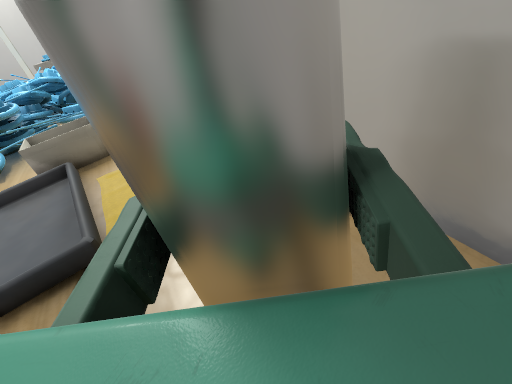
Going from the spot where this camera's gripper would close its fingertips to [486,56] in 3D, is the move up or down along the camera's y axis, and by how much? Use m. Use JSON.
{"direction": "up", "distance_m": 0.061}

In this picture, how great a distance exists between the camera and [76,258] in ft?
0.937

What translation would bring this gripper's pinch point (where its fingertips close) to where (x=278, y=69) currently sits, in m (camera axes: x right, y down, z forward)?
(0.006, -0.003, -0.092)

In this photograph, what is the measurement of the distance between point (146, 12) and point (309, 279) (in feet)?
0.271

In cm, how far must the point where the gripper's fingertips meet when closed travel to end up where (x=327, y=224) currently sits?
7.2

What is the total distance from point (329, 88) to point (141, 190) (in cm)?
5.5

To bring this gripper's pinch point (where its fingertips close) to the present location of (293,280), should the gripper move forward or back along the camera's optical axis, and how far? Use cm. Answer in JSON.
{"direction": "back", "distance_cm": 5.7}

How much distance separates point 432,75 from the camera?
0.644 ft

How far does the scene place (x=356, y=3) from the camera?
22.3 centimetres

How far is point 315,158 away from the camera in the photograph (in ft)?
0.227

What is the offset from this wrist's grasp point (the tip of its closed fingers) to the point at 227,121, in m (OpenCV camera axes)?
(-0.004, 0.006, -0.090)

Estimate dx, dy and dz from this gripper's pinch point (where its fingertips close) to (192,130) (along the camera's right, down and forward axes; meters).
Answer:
(-0.011, 0.008, -0.090)

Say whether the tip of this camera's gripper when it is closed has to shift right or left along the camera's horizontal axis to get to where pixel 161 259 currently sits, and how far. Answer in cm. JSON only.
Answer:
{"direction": "left", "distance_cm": 3.5}

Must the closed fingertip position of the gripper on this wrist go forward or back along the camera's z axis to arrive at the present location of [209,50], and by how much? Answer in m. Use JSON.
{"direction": "back", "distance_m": 0.097}

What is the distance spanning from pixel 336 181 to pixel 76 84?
0.069 metres

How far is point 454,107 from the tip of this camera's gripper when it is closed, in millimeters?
155

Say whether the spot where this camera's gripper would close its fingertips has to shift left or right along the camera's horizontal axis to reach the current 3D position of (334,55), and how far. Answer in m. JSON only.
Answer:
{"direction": "right", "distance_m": 0.020}

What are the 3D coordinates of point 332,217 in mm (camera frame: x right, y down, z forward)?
(24, 8, 85)

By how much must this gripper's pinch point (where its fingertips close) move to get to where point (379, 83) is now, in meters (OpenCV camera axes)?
(0.110, -0.075, 0.094)

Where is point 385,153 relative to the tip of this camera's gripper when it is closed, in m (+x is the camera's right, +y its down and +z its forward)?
(0.130, -0.018, 0.125)
